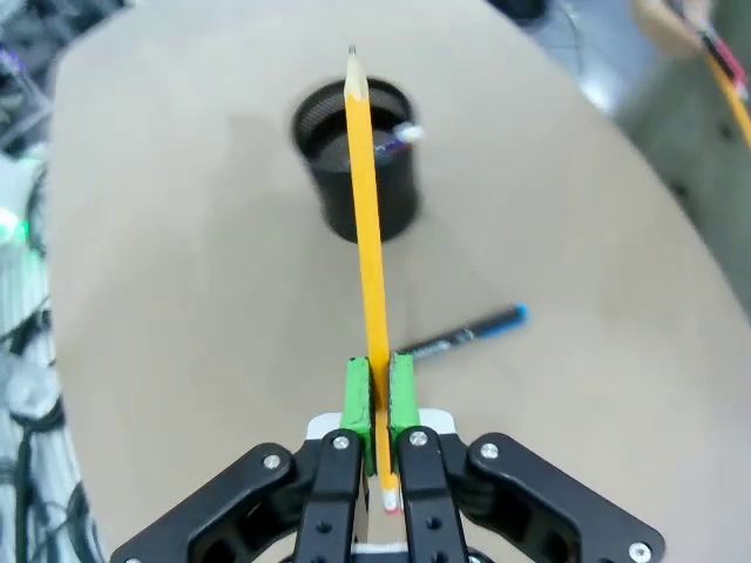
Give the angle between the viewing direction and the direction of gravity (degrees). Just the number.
22
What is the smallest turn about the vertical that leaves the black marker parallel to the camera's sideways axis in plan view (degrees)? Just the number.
18
